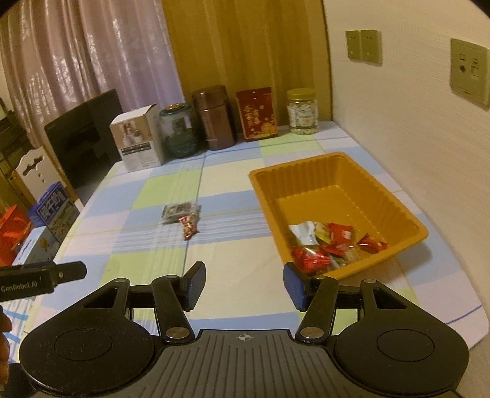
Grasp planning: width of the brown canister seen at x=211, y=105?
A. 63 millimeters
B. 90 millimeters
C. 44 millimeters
B

